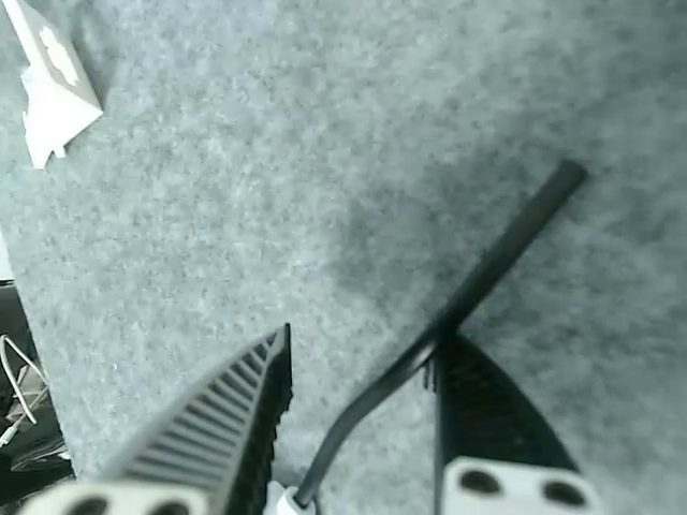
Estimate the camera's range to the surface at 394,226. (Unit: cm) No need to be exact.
~13 cm.
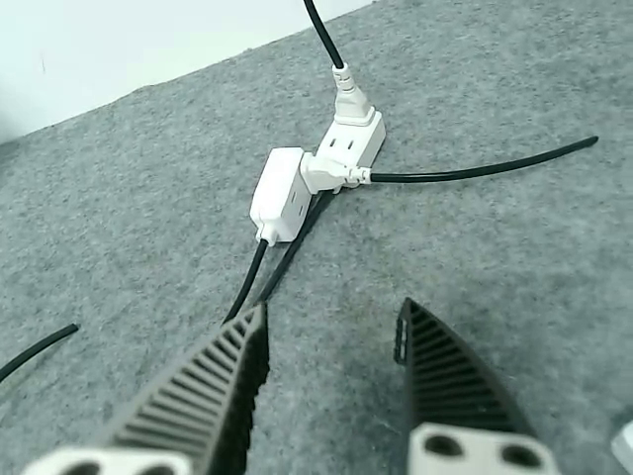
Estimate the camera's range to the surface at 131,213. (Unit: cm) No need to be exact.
~31 cm.
